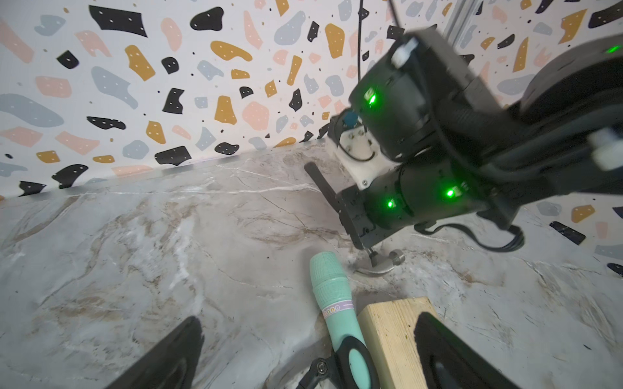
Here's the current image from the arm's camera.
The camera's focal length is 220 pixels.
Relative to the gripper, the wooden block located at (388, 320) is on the right.
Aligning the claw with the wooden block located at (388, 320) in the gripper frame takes 9 centimetres right and 13 centimetres down.
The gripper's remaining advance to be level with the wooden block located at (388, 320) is 9 centimetres.
